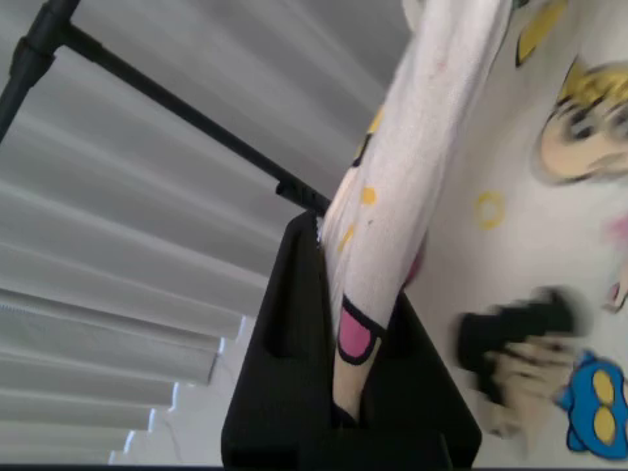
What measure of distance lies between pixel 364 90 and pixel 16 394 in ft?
5.401

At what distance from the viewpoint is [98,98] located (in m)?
1.031

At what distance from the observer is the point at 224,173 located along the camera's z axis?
1.319 metres

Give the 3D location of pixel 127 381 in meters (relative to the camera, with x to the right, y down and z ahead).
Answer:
(-0.766, 0.602, 1.694)

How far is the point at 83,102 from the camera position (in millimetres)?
1020

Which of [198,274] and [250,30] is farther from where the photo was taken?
[198,274]

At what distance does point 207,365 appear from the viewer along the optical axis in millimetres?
1761

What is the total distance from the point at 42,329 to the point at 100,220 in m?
0.493

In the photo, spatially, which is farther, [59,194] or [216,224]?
[216,224]

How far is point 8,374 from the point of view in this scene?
56.38 inches

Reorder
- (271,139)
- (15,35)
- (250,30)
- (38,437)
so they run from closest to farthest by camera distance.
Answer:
1. (15,35)
2. (250,30)
3. (271,139)
4. (38,437)

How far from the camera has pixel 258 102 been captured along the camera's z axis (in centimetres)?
122.9

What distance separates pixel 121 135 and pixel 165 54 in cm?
24.5

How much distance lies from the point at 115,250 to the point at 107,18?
2.155 feet

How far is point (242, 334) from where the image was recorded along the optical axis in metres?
1.704

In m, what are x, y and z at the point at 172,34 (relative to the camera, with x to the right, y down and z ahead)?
(-0.348, -0.495, 1.022)

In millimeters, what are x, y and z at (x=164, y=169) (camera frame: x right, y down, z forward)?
(-436, -193, 1216)

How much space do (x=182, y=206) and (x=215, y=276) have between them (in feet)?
1.051

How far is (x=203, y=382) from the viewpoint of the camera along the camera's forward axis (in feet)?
5.769

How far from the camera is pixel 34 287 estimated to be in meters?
1.238

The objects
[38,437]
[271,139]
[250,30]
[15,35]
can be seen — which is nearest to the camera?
[15,35]

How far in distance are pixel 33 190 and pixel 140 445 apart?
139.1 centimetres

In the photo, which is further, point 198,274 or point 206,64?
point 198,274
